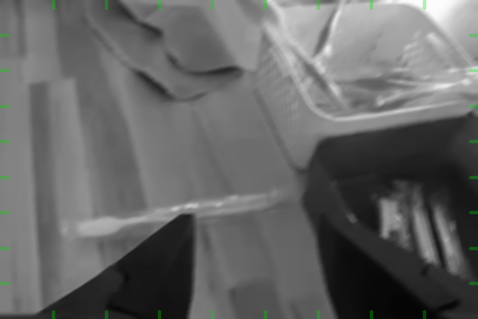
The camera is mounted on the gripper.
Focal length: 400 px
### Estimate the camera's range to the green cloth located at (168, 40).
455 mm.

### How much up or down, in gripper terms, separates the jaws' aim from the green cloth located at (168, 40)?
Move 19 mm up.

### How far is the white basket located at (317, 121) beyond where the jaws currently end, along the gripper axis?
Around 216 mm to go.

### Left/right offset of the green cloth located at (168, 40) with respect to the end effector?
Looks like 76 mm to the left.

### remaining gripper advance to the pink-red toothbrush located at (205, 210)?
Still 213 mm.

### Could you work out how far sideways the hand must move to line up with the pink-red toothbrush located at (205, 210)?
Around 28 mm to the left.

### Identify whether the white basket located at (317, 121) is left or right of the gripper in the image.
From what I can see, right.

